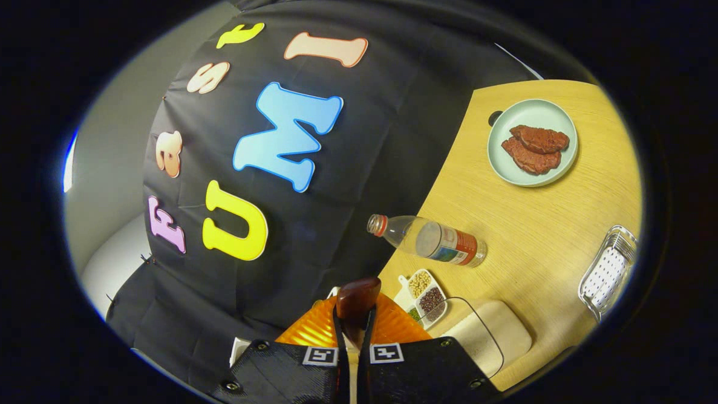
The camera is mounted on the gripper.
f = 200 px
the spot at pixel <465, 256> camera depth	28 centimetres
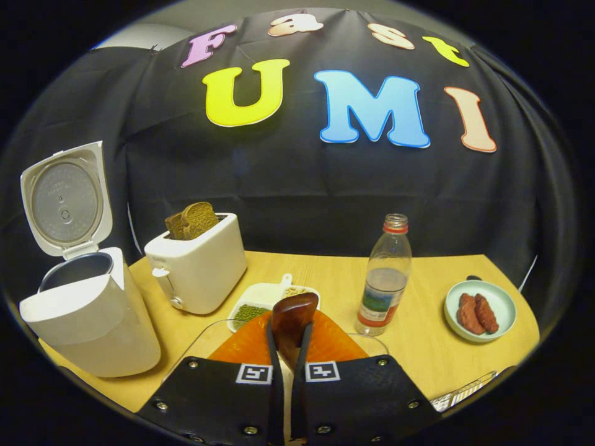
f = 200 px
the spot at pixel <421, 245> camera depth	56 centimetres
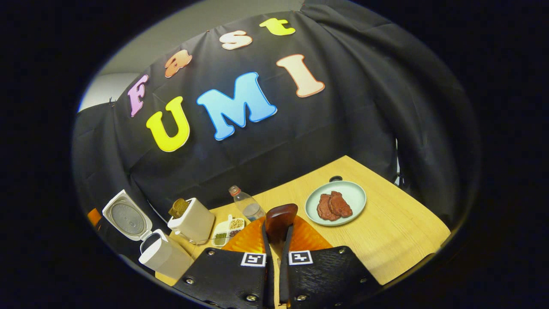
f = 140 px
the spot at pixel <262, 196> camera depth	63 centimetres
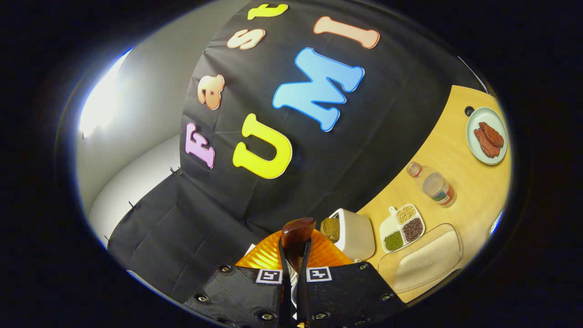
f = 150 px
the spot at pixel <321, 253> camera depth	9 centimetres
